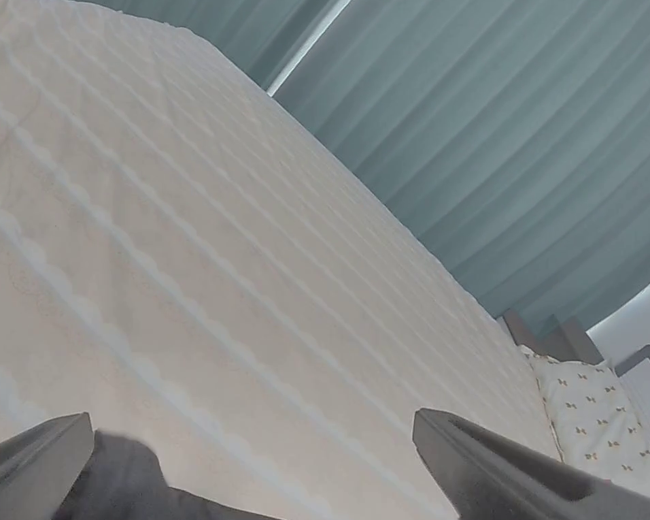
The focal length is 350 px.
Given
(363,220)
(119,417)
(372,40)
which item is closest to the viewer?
(119,417)

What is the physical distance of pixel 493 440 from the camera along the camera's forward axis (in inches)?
2.97

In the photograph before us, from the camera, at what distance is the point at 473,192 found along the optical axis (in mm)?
1385

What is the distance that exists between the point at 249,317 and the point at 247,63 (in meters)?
1.289

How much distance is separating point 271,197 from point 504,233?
123.4cm

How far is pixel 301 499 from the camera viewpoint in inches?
9.41

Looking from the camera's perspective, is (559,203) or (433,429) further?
(559,203)

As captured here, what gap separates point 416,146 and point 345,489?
1280 millimetres

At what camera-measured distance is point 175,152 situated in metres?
0.411

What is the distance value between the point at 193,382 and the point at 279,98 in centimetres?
131.4

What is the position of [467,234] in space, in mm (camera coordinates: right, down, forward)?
(600, -103, 1467)

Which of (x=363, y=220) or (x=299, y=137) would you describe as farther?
(x=299, y=137)

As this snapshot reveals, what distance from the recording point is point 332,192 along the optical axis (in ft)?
2.586

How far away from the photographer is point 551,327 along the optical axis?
1.607 metres

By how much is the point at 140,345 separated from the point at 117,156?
0.218m

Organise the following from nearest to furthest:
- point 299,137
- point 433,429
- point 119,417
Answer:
point 433,429 → point 119,417 → point 299,137

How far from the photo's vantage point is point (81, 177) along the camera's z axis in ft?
0.866

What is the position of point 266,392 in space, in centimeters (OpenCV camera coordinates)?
(-4.6, 11.1, 28.3)

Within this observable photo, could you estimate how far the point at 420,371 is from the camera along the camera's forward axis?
0.535 meters

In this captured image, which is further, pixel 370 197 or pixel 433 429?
pixel 370 197

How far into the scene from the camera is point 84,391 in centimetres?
17.0

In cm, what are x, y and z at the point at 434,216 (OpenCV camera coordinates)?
(45.5, -17.7, 145.2)

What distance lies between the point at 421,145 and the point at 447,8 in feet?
1.711
